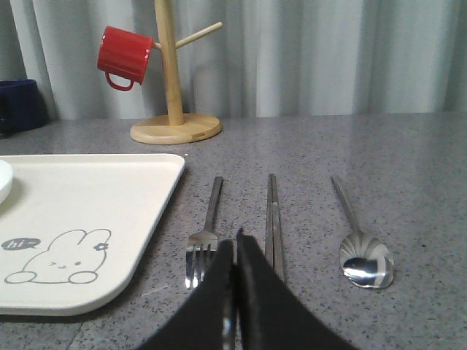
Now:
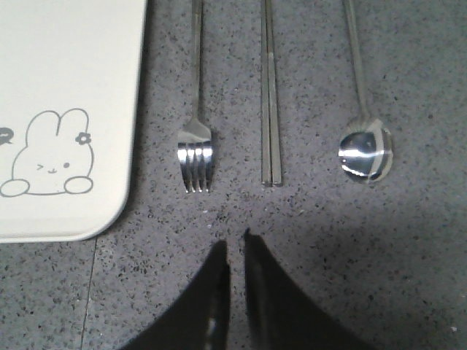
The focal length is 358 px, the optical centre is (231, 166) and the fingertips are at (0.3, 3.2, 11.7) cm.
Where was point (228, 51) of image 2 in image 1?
[240, 203]
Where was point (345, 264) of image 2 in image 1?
out of view
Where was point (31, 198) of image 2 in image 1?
[33, 285]
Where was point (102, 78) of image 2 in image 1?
[132, 213]
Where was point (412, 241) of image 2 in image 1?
[434, 340]
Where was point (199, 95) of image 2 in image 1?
[211, 221]
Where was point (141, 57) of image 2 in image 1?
[167, 201]
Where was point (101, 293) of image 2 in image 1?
out of view
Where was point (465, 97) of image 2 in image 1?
[452, 235]
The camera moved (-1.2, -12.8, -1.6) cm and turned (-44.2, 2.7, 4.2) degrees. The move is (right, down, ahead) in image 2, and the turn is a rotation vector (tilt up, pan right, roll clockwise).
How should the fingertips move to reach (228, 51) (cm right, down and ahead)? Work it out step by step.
Match in image 1: (240, 203)
Lens distortion: small
Without the rotation = (240, 203) rotated by (44.2, -2.7, -4.2) degrees = (213, -117)
Shift in y = -117 - 51 = -168 px
Pixels from centre = -117 - 166 = -283 px
Depth = (focal length × move down - pixels from centre × move ahead) / shift = (358 × (-12.8) - (-283) × (-1.6)) / (-168) = (-4582.4 - 452.8) / (-168) = -5035.2 / (-168) = 30.0 cm
Right of the camera = (x - centre x) × depth / focal length = (228 - 231) × 30.0 / 358 = -0.3 cm
Down from the camera = (y - centre y) × depth / focal length = (51 - 166) × 30.0 / 358 = -9.6 cm
From the fingertips = (right, down, depth) - fingertips = (-0.3, -9.6, 30.0) - (0.3, 3.2, 11.7) = (-0.6, -12.8, 18.3) cm
Between the fingers? no
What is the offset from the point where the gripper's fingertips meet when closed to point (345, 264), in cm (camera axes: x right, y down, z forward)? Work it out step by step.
Match in image 1: out of view, so can't triangulate
Depth ≈ 22.7 cm
Right of the camera = (x - centre x) × depth / focal length = (345 - 231) × 22.7 / 358 = 7.2 cm
Down from the camera = (y - centre y) × depth / focal length = (264 - 166) × 22.7 / 358 = 6.2 cm
From the fingertips = (right, down, depth) - fingertips = (7.2, 6.2, 22.7) - (0.3, 3.2, 11.7) = (6.9, 3.0, 11.0) cm
Between the fingers? no
